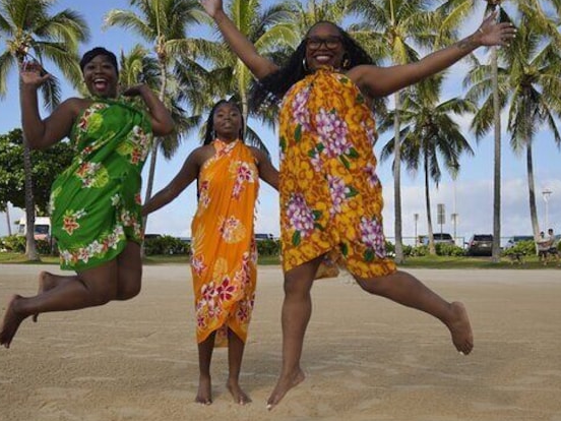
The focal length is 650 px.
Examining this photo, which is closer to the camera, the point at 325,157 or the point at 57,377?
the point at 325,157

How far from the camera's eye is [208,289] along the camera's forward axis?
397 cm

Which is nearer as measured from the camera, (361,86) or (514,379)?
(361,86)

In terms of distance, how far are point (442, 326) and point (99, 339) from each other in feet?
12.8

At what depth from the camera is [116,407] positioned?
3.66m

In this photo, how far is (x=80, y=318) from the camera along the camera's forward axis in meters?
7.83

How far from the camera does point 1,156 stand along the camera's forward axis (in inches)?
1590

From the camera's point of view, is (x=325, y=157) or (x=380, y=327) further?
(x=380, y=327)

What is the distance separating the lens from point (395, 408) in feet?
12.3

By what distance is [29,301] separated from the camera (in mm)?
3784

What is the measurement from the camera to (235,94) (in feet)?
119

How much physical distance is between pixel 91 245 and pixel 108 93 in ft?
3.31

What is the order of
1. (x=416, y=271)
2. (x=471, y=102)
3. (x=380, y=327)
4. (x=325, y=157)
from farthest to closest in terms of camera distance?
(x=471, y=102)
(x=416, y=271)
(x=380, y=327)
(x=325, y=157)

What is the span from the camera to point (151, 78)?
37.6m

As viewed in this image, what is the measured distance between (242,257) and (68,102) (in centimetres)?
142

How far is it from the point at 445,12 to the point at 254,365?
2770cm

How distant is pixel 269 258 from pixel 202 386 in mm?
31482

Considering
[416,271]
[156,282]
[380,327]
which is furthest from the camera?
[416,271]

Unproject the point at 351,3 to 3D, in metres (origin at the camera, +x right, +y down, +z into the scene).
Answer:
(3.31, -9.72, 30.95)

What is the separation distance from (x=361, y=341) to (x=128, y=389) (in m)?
2.87

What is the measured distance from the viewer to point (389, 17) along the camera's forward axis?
3084 centimetres

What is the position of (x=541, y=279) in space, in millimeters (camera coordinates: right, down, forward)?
(7276, 1925, 18340)

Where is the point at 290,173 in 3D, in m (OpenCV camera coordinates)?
(0.05, -0.21, 3.68)
